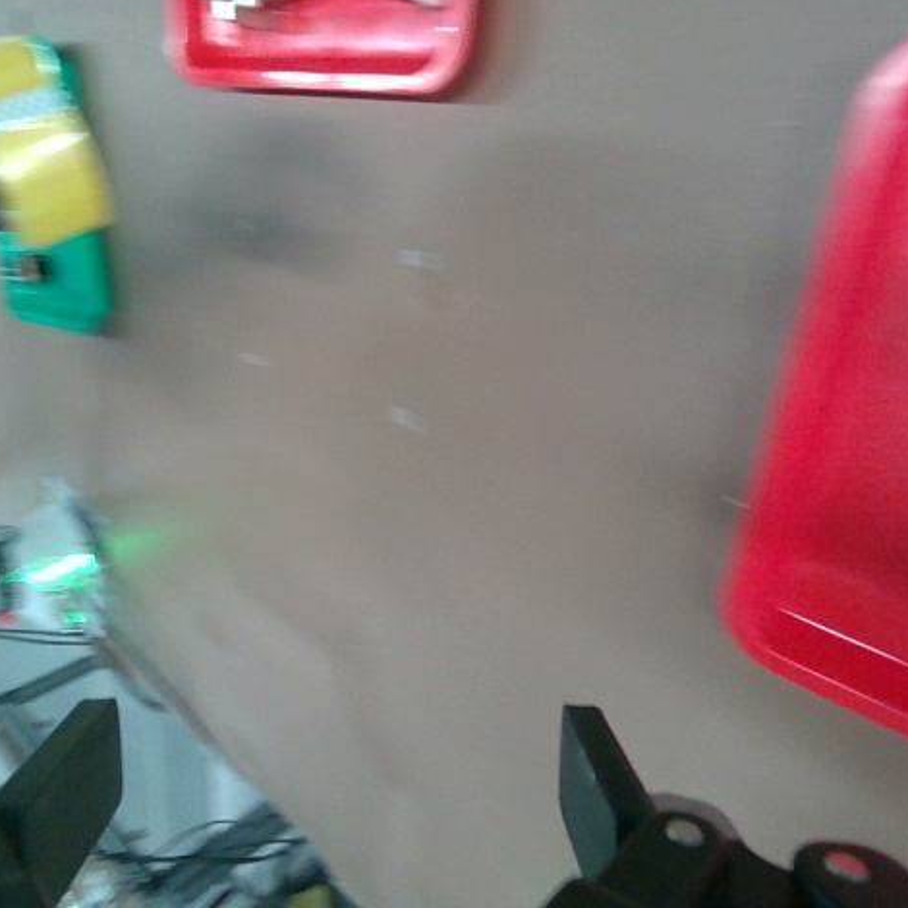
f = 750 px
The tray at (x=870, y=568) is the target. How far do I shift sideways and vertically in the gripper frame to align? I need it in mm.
right by 272 mm, down by 35 mm
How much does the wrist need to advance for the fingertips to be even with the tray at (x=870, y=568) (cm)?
23.7 cm
